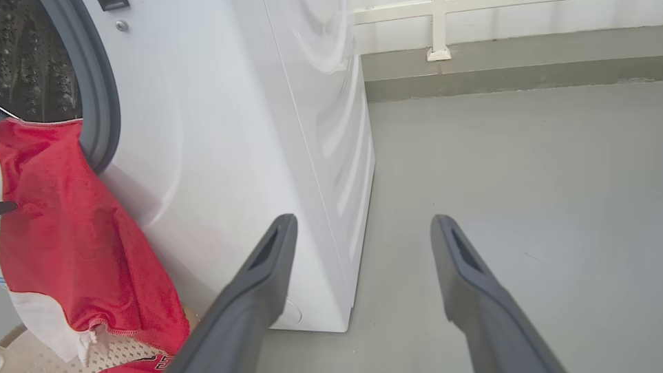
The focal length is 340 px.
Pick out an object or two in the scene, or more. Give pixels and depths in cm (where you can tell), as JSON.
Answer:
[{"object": "big white washing machine", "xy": [242, 94], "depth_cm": 23.7}, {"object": "smooth grey floor", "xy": [566, 197], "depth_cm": 55.6}, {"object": "grey rubber ring", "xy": [100, 94]}, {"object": "grey strip", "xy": [566, 59], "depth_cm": 79.7}]

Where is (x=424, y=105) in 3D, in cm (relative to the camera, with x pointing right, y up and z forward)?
(25.5, 22.2, 90.2)

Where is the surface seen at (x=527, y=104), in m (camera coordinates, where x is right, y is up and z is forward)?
(0.493, 0.205, 0.808)

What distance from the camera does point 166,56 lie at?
0.235 metres

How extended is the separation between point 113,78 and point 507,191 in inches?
23.71

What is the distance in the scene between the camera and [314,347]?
1.515 ft

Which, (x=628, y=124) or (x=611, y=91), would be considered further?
(x=611, y=91)

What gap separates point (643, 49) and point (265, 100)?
1.031m

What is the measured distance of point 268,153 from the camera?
268 millimetres

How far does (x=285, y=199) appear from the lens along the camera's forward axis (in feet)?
0.974

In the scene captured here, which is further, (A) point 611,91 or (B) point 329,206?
(A) point 611,91

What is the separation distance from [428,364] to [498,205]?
0.305 metres

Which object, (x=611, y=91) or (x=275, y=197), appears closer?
(x=275, y=197)

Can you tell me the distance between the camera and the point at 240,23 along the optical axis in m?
0.211

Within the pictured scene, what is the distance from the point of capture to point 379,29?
3.011 ft

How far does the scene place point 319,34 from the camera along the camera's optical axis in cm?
35.2

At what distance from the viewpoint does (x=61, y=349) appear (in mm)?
460

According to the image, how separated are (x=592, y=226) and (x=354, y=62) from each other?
452 millimetres
